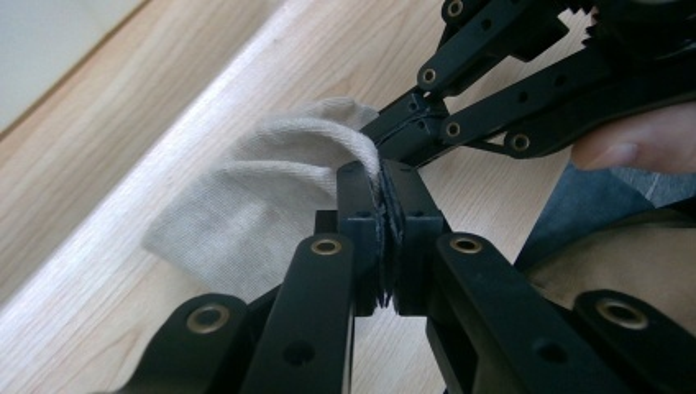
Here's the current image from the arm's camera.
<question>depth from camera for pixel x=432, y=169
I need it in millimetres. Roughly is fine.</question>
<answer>177 millimeters.</answer>
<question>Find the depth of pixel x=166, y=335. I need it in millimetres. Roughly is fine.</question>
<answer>56 millimeters.</answer>
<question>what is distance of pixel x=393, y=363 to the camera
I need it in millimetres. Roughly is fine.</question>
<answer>159 millimeters.</answer>
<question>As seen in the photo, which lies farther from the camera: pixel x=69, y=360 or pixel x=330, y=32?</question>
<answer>Pixel x=330, y=32.</answer>
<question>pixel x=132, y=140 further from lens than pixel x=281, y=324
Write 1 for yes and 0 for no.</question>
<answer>1</answer>
